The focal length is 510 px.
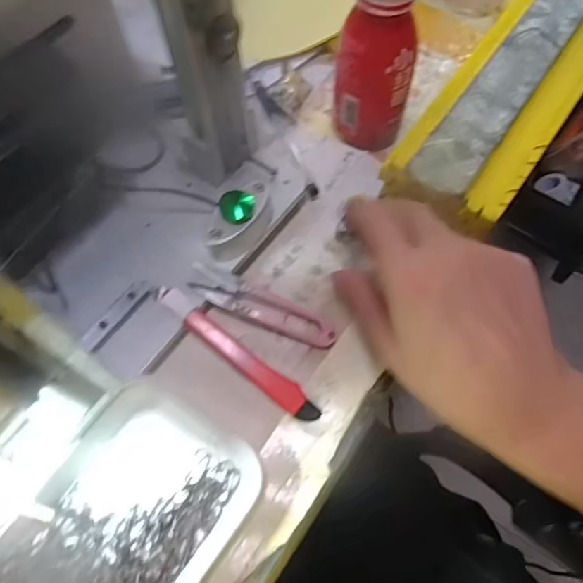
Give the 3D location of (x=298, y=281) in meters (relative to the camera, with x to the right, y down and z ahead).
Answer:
(0.006, -0.007, 0.372)

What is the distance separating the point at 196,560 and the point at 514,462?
18.2 cm

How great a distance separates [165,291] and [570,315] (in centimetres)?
126.0

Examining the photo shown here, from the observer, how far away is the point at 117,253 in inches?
14.40

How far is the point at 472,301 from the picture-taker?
0.842 feet

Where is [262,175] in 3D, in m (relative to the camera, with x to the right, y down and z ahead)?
(-0.021, -0.087, 0.387)

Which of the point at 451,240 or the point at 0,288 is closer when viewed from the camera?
the point at 0,288

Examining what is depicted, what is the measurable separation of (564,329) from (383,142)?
112.6 cm

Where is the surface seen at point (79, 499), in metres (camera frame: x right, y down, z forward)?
(-0.122, 0.121, 0.308)

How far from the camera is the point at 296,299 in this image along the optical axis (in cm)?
36.5

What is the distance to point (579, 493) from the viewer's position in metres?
0.257

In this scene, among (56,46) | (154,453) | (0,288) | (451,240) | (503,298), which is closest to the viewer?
(0,288)

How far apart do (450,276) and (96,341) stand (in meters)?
0.216

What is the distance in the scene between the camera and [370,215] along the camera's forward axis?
1.017 ft

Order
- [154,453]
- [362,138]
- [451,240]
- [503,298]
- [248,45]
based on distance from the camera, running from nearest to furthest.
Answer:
1. [503,298]
2. [451,240]
3. [154,453]
4. [362,138]
5. [248,45]

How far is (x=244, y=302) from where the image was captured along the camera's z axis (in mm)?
350

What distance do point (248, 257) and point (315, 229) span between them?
0.202ft

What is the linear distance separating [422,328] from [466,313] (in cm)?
2.4

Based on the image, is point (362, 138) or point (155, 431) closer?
point (155, 431)

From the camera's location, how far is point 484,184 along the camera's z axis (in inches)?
13.29

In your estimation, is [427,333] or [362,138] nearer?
[427,333]

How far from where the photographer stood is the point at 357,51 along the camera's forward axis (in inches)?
14.17

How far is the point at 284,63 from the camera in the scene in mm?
449
